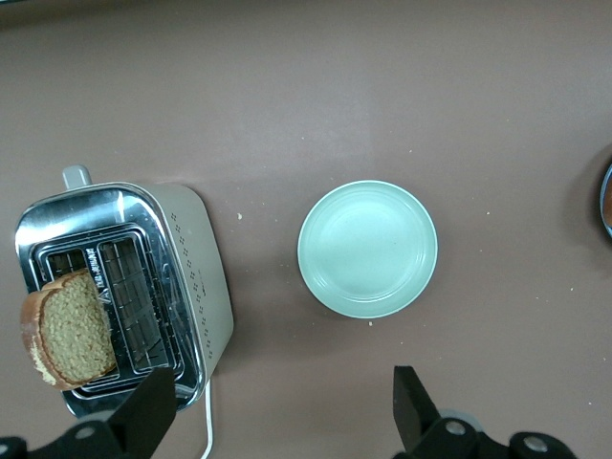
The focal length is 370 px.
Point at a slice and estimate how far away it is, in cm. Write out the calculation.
Pixel: (64, 329)
Edge pixels: (49, 283), (83, 385)
Size in pixels = √((83 - 49)² + (385 - 283)²) = 108 px
True size ≈ 10.3 cm
Distance from the camera = focal length × true size / size in pixels = 370 × 10.3 / 108 = 35.3 cm
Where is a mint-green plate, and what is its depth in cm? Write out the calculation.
Pixel: (368, 241)
Edge pixels: (297, 249), (437, 249)
Size in pixels = 437 - 297 = 140 px
True size ≈ 19.9 cm
Distance from the camera = focal length × true size / size in pixels = 370 × 19.9 / 140 = 52.6 cm
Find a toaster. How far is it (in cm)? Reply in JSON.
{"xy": [143, 238], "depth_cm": 36.0}
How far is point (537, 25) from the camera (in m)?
0.52
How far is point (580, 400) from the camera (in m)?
0.59
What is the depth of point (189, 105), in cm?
52.2
